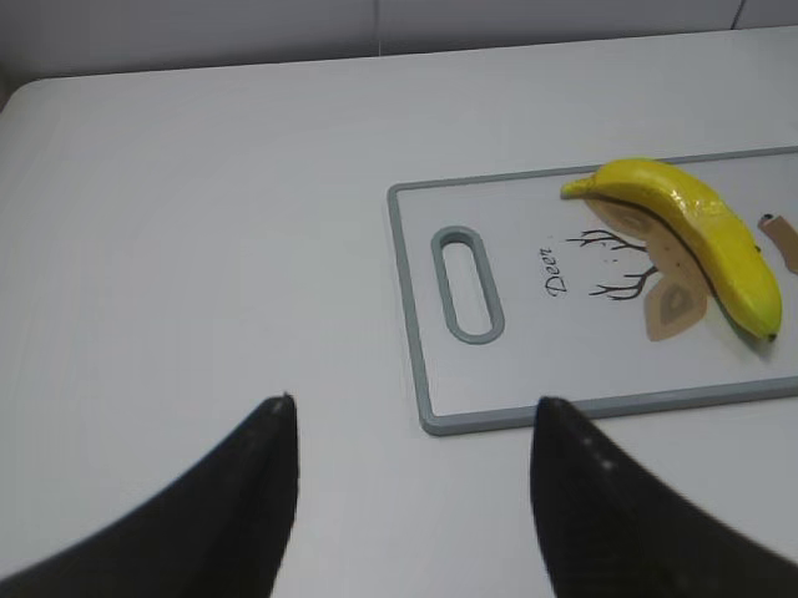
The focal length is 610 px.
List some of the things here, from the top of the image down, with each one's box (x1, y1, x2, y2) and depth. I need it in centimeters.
1. white cutting board: [390, 153, 798, 416]; 40.9 cm
2. yellow banana: [561, 158, 782, 340]; 41.9 cm

